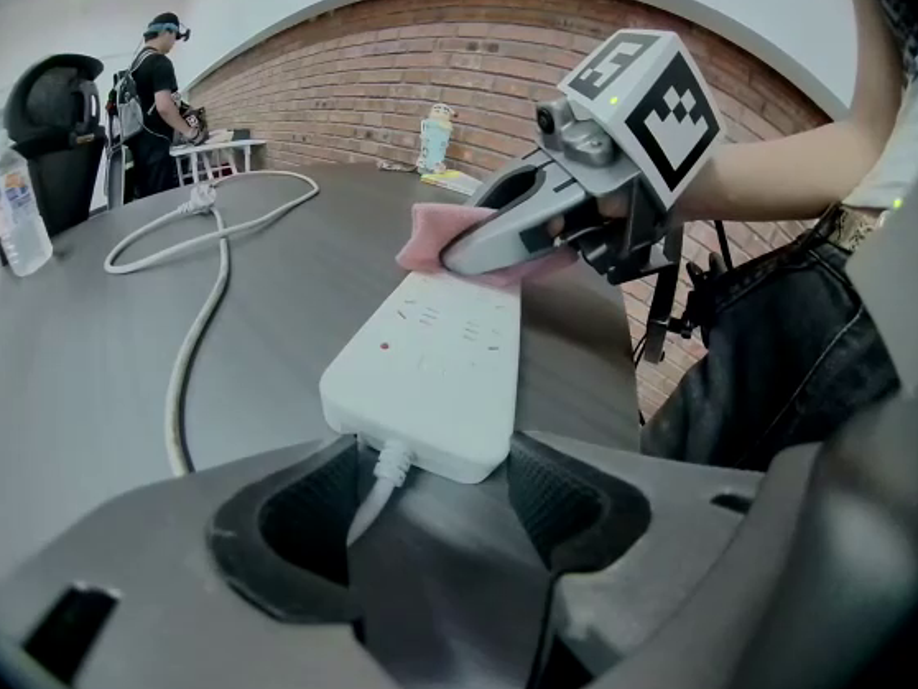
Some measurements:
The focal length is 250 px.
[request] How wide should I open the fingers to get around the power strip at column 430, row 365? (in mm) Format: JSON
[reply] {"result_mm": 84}
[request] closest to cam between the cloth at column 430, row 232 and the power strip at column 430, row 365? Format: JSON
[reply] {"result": "power strip"}
